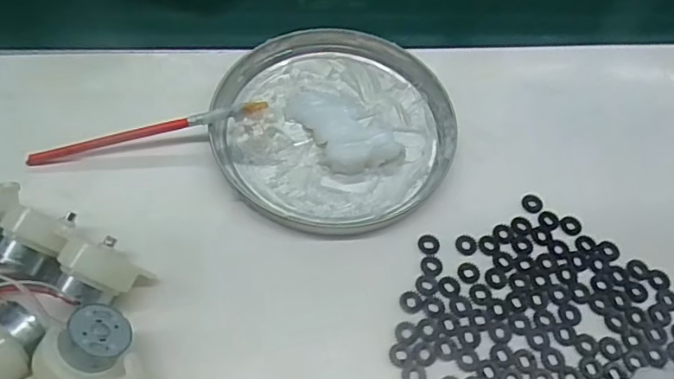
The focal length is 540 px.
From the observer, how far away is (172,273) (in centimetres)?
25.1

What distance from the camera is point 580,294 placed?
0.839ft

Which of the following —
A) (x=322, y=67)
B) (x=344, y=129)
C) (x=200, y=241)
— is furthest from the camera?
(x=322, y=67)

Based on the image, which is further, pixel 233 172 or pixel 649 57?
pixel 649 57

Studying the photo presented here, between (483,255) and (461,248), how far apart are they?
1.1cm

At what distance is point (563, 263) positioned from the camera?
0.264 metres

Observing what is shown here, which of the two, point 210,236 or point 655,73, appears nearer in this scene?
point 210,236

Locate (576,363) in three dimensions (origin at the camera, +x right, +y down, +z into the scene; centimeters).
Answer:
(10.7, 7.8, 23.9)

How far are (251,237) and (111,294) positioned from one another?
6.7 centimetres

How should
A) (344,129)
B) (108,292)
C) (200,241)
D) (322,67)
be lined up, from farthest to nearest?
(322,67) > (344,129) > (200,241) > (108,292)

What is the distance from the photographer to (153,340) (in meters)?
0.233

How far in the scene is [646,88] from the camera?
0.328m

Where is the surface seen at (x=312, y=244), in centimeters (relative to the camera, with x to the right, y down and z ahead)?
(-1.2, 2.7, 26.2)

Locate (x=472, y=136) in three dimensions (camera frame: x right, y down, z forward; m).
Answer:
(0.077, -0.030, 0.306)

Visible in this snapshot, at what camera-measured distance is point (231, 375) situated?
22.8 cm

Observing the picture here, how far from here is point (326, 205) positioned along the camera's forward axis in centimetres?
27.5

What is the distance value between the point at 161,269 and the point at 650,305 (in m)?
0.232

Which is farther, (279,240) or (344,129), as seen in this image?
(344,129)

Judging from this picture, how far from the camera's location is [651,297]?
25.8cm

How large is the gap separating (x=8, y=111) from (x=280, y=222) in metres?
0.162

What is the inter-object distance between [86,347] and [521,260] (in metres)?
0.196

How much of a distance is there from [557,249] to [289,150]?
148mm

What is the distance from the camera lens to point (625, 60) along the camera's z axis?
337 millimetres
